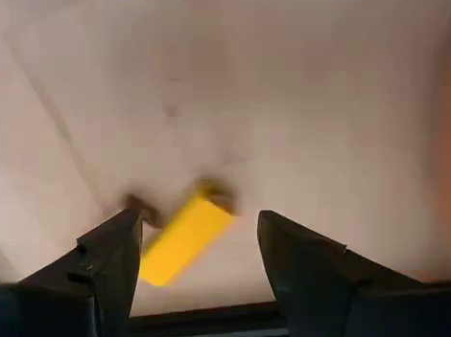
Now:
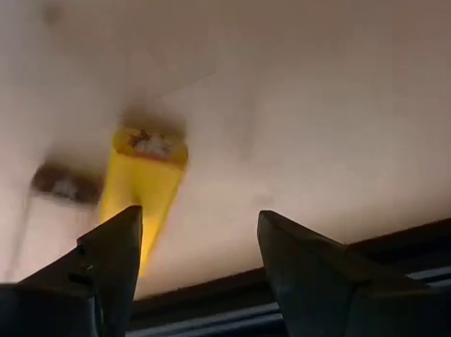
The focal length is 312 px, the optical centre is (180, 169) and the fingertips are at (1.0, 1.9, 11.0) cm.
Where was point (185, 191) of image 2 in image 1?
[222, 236]
